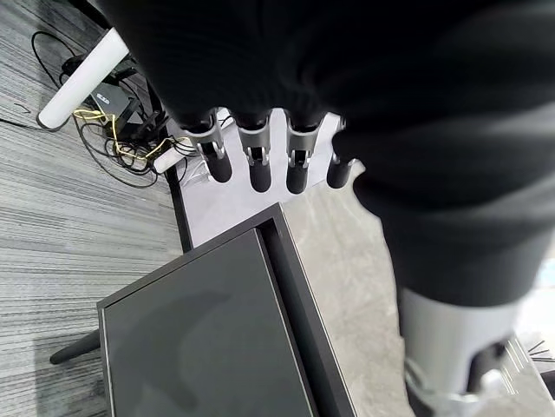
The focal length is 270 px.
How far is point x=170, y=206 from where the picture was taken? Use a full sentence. From where the picture was taken, point x=170, y=206 is about 39.8 inches away.
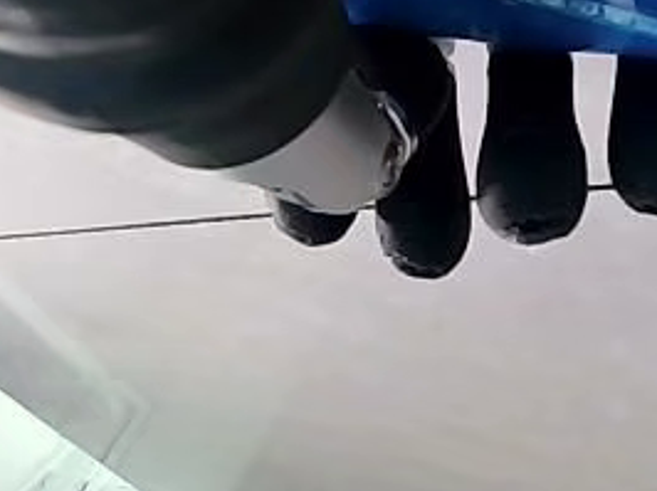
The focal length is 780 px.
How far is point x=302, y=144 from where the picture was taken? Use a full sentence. From where the picture was taken, point x=302, y=144 is about 3.7 inches away.
